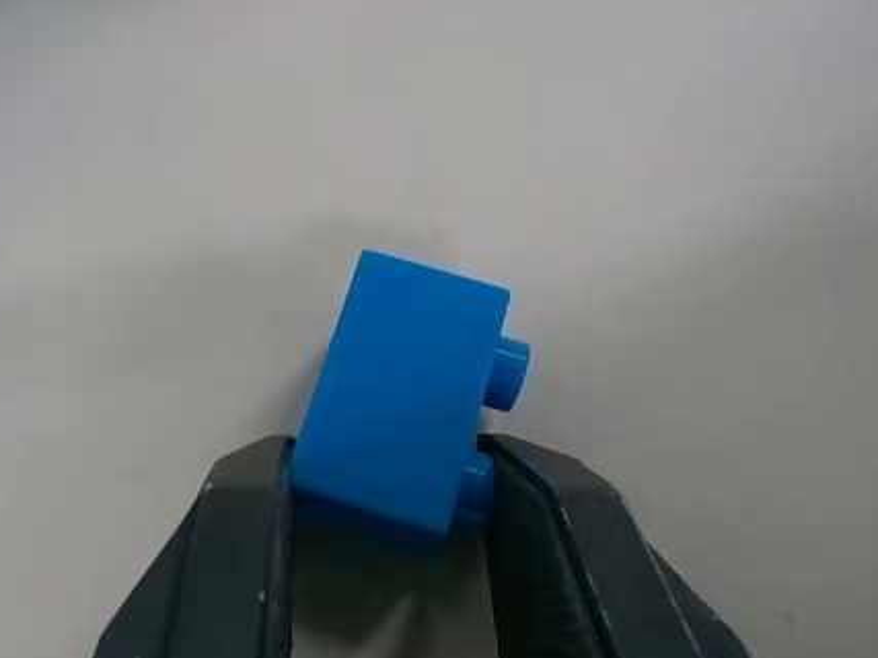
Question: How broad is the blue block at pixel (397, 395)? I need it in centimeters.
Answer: 1.8

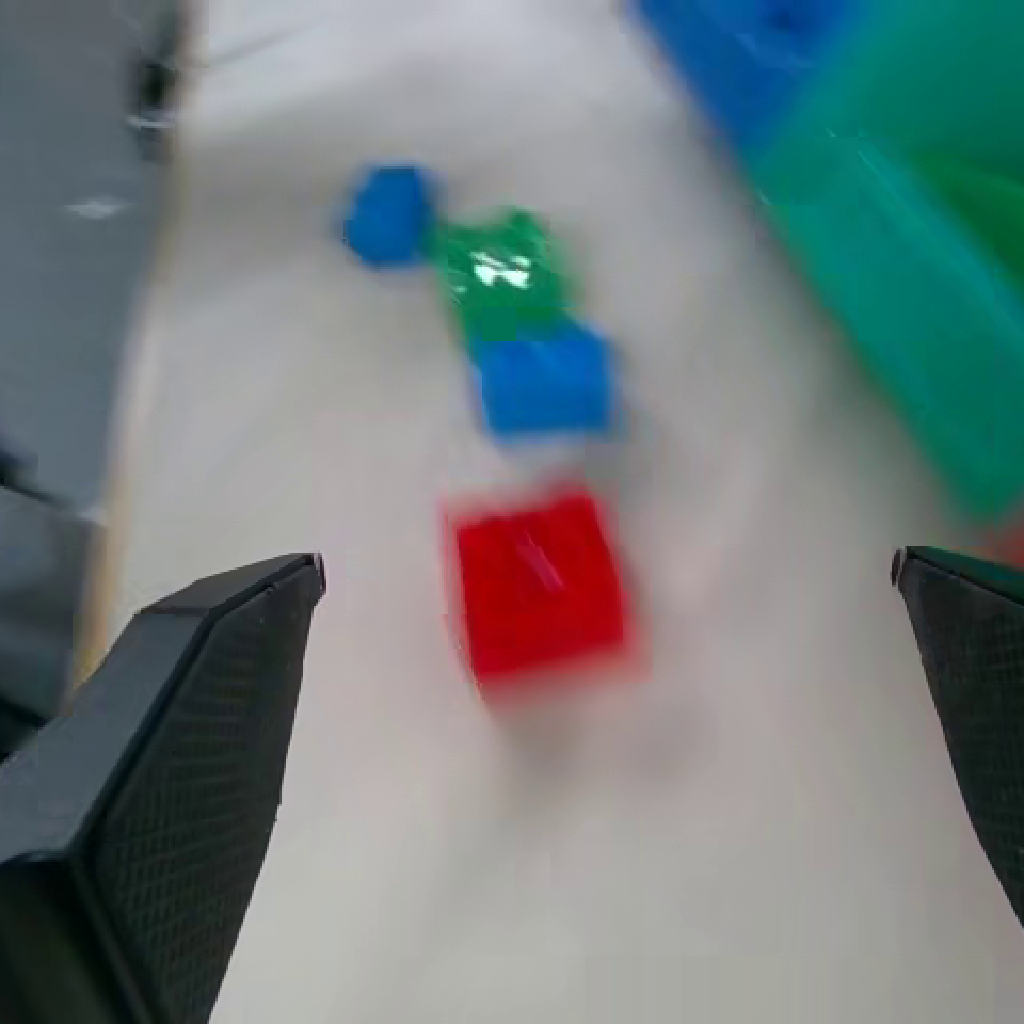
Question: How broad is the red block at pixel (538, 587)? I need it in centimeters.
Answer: 3.0

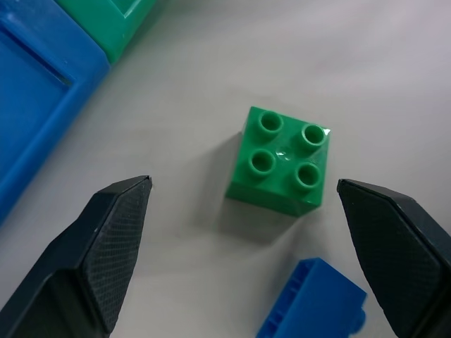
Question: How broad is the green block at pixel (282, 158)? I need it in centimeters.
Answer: 3.2

